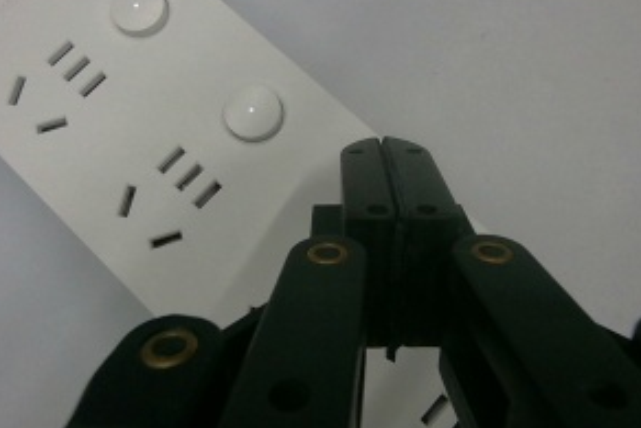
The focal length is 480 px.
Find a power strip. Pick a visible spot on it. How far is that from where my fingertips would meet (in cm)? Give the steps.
Where the fingertips would meet: at (389, 208), depth ≈ 11.2 cm
Power strip: at (170, 132), depth ≈ 11.7 cm
Ahead = object depth − fingertip depth = 11.7 − 11.2 = 0.5 cm
Right of the fingertips ≈ -5.3 cm
Down from the fingertips ≈ -1.8 cm
Distance = √(ahead² + right² + down²) = √(0.5² + (-5.3)² + (-1.8)²) = 5.6 cm
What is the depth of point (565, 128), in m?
0.147
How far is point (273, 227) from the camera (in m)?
0.112
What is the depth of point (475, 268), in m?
0.072
